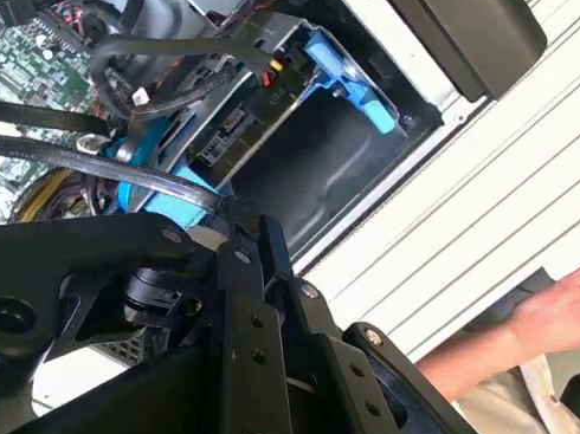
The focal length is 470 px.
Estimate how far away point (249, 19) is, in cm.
22.4
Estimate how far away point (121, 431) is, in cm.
6.6
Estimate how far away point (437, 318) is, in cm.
46.1
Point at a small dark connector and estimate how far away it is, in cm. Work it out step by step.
Position in the image: (17, 10)
Edge pixels: (0, 16), (34, 5)
Size in the image = sqrt((34 - 0)^2 + (16 - 5)^2) = 36 px
Actual size ≈ 1.9 cm
Distance from the camera = focal length * actual size / size in the image = 470 * 1.9 / 36 = 24.8 cm
